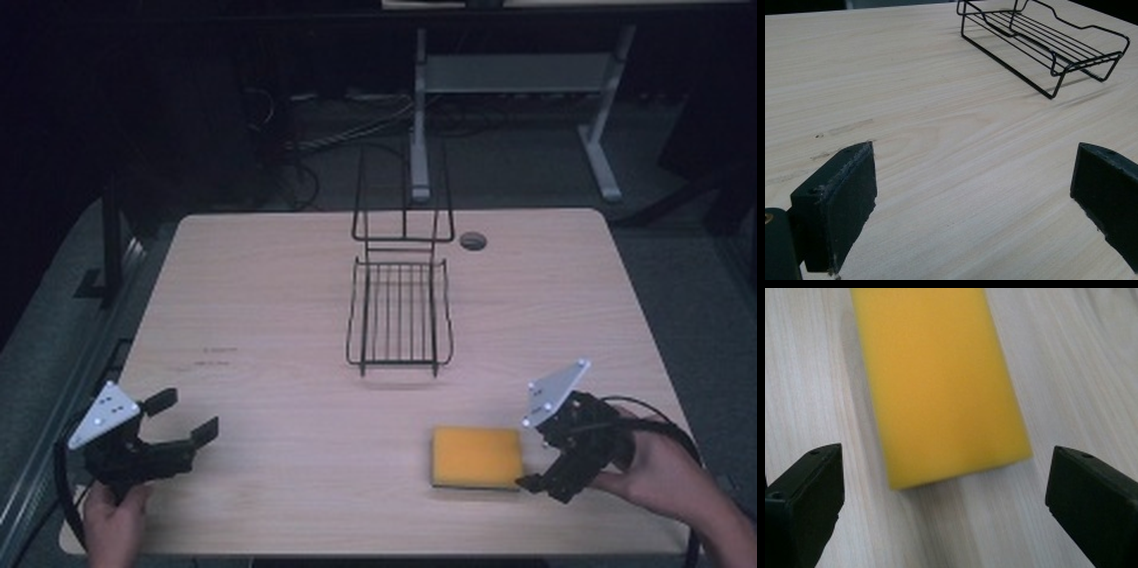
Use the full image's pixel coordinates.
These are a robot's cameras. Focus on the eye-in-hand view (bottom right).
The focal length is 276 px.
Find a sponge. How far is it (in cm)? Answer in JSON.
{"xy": [938, 382], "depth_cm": 13.2}
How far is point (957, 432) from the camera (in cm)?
12.9
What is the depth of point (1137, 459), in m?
0.162
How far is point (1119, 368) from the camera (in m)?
0.171
